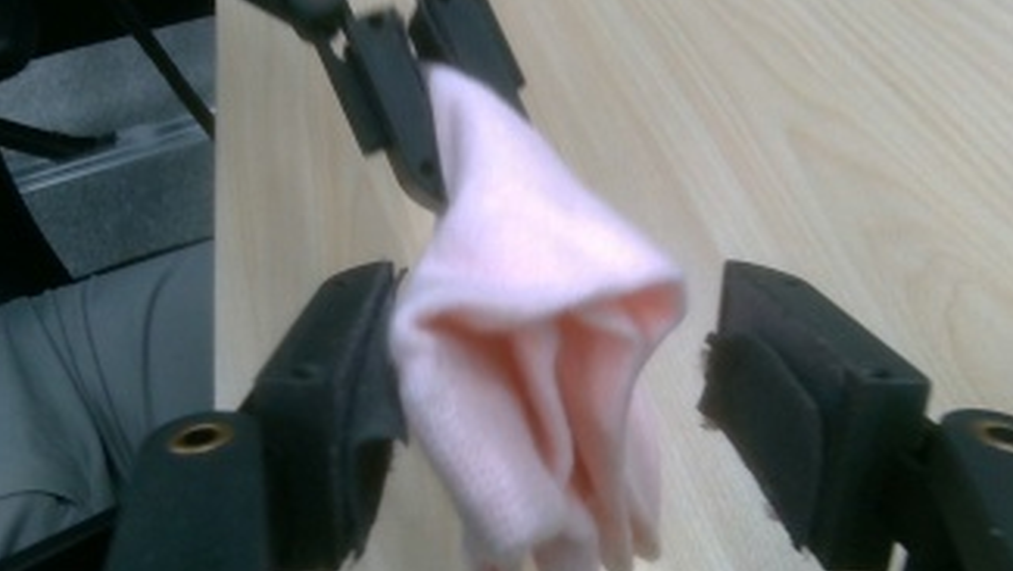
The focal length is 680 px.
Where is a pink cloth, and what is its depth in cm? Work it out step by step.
Pixel: (537, 310)
Endpoints: (395, 337), (643, 363)
Span in pixels = √((643 - 395)² + (363 - 337)²) = 249 px
Real span ≈ 3.3 cm
Distance from the camera = focal length × real span / span in pixels = 680 × 3.3 / 249 = 9.0 cm
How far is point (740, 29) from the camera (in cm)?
32.0
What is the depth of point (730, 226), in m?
0.254
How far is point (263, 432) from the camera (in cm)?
6.7
